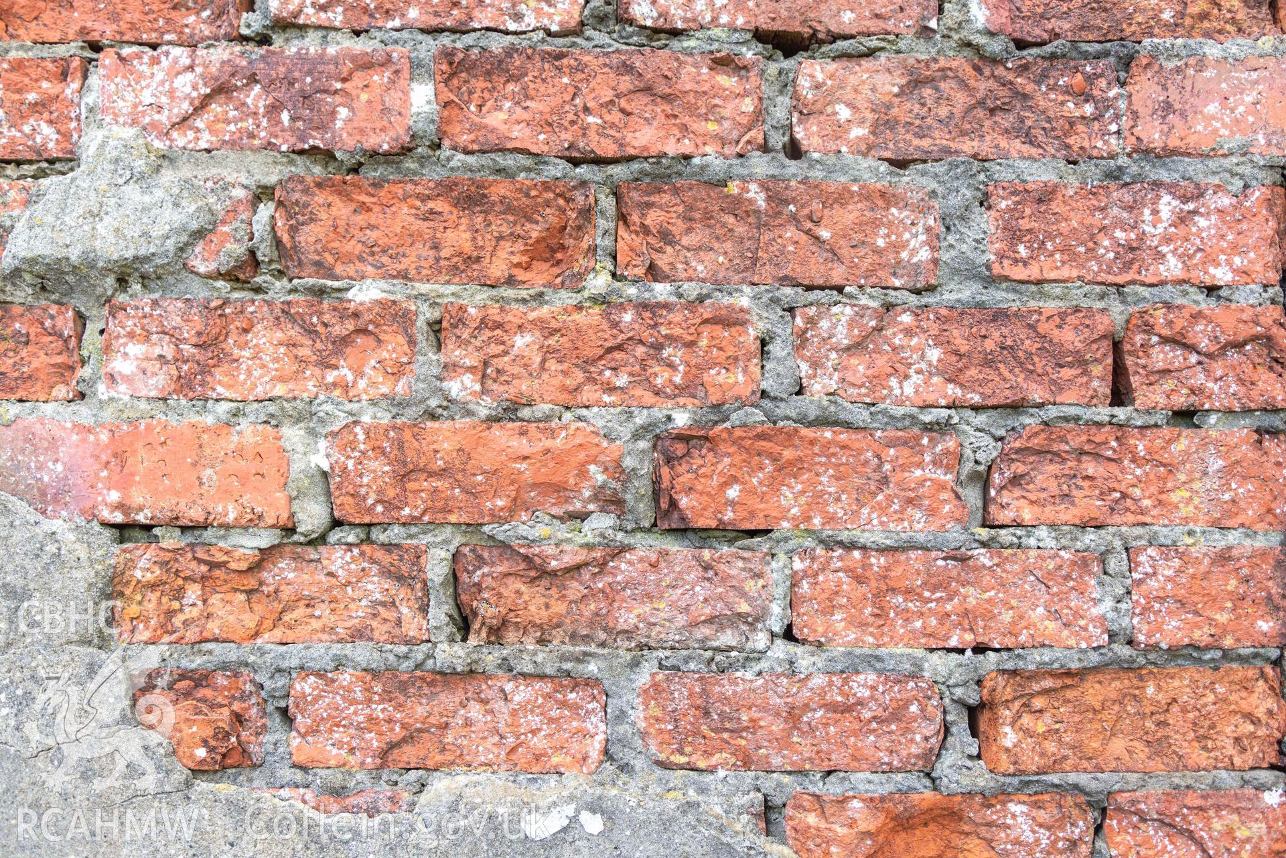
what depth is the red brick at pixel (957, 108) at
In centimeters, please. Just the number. 82.9
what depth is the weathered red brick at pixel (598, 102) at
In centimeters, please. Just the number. 81.7
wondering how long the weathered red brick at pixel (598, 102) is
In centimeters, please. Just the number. 22.2
